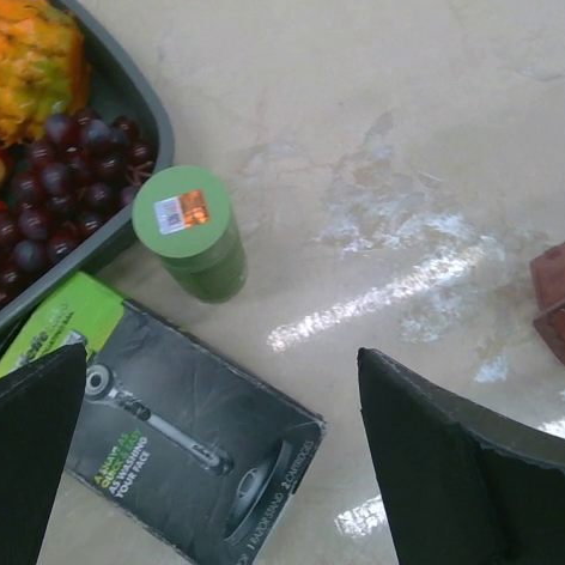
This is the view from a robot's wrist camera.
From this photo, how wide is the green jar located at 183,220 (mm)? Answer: 44 mm.
